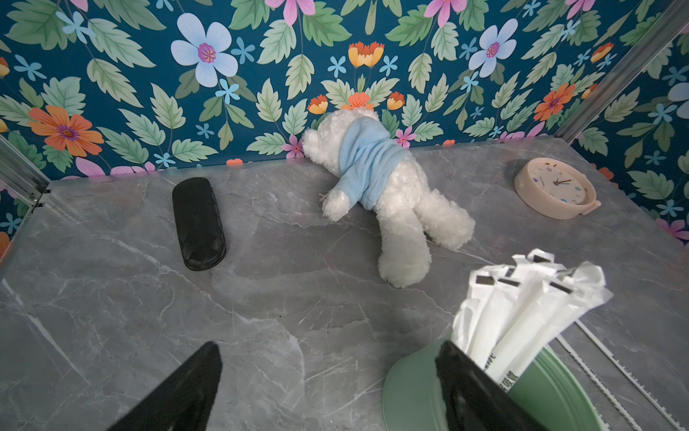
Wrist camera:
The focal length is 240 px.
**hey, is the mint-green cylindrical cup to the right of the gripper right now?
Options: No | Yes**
Yes

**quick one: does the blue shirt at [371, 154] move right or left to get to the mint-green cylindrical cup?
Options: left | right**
right

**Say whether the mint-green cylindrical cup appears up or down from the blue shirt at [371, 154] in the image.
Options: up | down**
down

